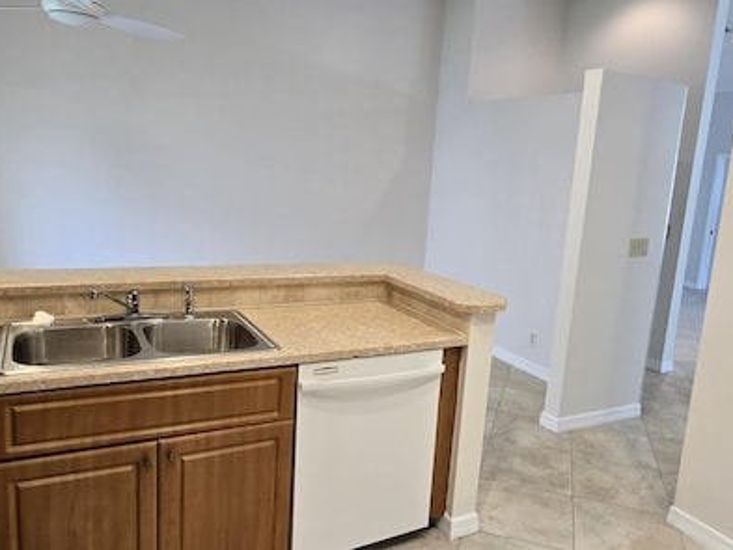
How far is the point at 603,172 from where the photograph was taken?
3290 millimetres

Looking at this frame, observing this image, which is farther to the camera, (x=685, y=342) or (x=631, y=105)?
(x=685, y=342)

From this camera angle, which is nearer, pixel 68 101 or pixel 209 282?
pixel 209 282

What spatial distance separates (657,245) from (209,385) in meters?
2.92

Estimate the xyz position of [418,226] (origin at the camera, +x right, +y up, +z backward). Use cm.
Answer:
(51, 46, -582)

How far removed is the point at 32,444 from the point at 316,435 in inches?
32.1

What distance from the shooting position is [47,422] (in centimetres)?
165

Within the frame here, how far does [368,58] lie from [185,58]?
154 cm

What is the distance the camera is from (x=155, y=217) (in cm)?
482

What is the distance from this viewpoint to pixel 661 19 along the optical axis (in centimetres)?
465

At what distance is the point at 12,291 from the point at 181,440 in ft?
2.72

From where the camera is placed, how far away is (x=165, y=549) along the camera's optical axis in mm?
1888

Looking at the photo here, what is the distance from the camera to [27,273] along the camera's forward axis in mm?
2311

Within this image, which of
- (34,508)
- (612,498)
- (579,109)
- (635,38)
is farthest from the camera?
(635,38)

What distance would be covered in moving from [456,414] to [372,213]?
11.6ft

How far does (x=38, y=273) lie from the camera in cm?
233

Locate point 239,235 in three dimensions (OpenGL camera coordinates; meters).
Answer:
(-1.05, 0.33, -5.14)

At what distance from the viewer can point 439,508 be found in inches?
94.3

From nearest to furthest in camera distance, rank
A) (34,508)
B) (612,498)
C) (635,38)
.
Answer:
(34,508) < (612,498) < (635,38)

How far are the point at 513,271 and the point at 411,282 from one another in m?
2.35

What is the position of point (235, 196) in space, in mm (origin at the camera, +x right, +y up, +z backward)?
(-1063, 642, -5057)

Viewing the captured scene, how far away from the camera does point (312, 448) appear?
2.04 meters
